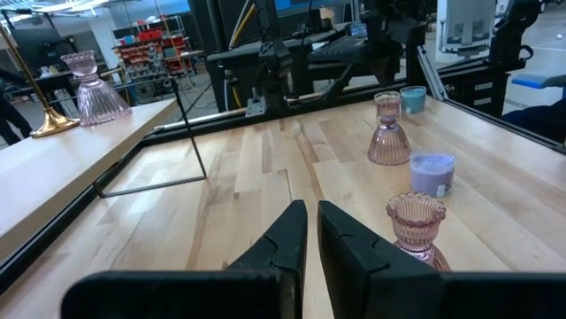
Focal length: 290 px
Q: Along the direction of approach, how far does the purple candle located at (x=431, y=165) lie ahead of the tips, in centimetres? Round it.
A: Something like 22 cm.
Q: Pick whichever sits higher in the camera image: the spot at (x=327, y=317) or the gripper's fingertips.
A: The gripper's fingertips are higher in the camera image.
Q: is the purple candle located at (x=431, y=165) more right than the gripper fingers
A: yes
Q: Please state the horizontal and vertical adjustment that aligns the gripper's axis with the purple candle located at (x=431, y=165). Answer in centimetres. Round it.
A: Move 16 cm to the right and 6 cm down.
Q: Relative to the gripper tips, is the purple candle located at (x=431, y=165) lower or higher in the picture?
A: In the picture, the purple candle located at (x=431, y=165) appears higher than the gripper tips.
